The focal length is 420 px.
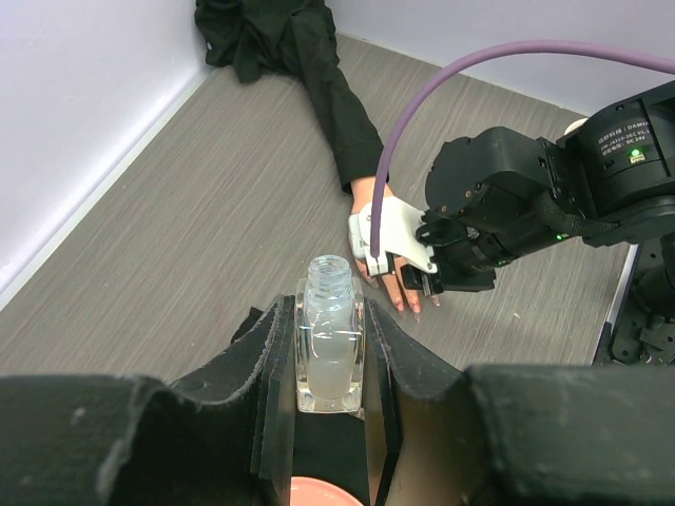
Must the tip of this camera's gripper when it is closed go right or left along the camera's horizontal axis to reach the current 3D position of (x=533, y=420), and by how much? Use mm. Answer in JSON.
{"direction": "right", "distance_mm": 18}

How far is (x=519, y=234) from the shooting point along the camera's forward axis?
31.0cm

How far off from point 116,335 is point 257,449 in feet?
1.77

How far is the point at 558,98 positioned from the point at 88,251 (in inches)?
29.48

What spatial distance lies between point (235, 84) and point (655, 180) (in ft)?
2.10

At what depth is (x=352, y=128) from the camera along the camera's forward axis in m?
0.58

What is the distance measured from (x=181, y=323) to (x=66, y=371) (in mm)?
152

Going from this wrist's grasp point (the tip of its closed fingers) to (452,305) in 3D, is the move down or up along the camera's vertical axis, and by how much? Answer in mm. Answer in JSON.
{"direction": "down", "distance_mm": 45}

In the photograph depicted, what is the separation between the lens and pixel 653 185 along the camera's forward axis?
235mm

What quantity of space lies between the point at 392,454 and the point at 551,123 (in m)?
0.69

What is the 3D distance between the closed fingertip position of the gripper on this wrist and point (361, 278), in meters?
0.40

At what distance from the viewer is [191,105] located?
69.0cm

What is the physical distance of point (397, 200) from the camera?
347mm

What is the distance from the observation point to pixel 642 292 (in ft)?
1.61

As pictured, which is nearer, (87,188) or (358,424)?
(358,424)

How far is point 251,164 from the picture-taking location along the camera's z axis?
63.1 cm

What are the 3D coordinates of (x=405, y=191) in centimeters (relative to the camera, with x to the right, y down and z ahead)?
(9.6, -9.2, 59.6)

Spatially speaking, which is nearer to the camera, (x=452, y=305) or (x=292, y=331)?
(x=292, y=331)

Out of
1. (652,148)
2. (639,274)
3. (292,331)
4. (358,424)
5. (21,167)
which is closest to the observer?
(292,331)

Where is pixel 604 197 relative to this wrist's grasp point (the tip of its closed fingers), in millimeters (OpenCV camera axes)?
(170, -54, 107)

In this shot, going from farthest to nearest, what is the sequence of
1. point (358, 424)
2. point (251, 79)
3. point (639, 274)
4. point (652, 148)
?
point (251, 79) → point (639, 274) → point (358, 424) → point (652, 148)

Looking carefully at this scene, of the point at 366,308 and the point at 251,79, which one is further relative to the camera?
the point at 251,79

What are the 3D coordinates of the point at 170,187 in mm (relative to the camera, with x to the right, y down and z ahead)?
(-254, -103, 623)

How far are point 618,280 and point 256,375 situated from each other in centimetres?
57.9

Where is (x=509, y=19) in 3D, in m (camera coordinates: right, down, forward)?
(0.253, -0.348, 0.604)

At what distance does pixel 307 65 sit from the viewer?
2.092ft

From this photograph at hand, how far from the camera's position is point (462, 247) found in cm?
35.0
